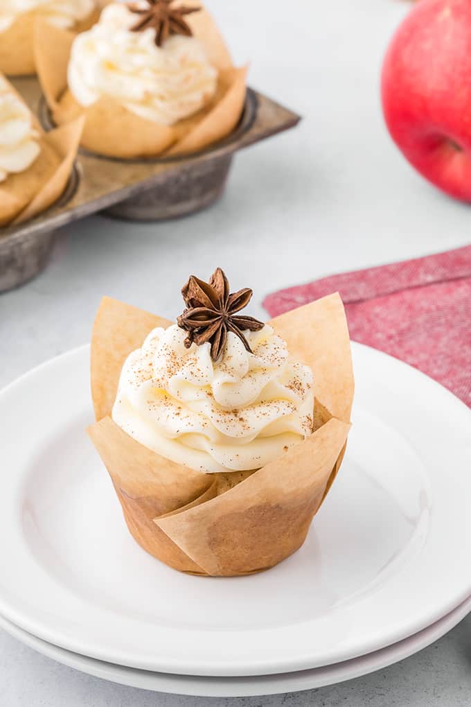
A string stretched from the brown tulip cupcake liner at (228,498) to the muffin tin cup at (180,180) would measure 26.4 cm.
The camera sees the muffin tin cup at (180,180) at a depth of 64.9 cm.
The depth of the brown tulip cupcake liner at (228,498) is 41.2 cm.
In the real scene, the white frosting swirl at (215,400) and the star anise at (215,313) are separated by 2.5 cm, point to point.
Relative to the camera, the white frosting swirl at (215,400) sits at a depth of 42.4 cm.
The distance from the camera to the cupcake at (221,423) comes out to 42.0 cm.
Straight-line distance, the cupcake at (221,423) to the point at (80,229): 26.1 cm.
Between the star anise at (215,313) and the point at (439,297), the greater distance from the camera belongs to the point at (439,297).
